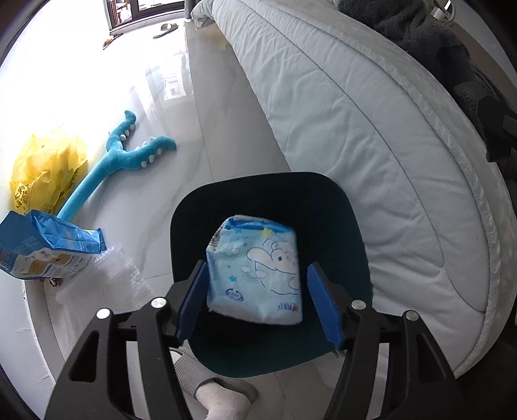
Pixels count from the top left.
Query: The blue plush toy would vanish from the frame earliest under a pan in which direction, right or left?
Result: Right.
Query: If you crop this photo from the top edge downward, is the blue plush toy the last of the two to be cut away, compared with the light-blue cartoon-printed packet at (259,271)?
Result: No.
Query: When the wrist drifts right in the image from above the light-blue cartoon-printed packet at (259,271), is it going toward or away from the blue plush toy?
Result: Away from.
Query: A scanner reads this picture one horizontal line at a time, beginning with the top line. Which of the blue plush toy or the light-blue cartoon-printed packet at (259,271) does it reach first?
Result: The blue plush toy.
